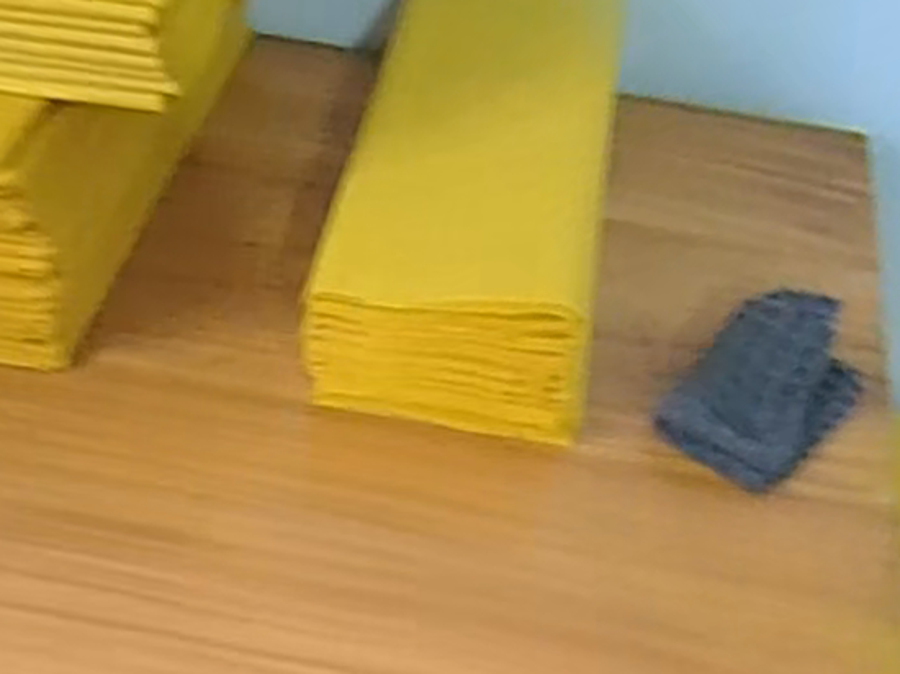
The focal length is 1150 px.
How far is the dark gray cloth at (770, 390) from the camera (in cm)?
56.0
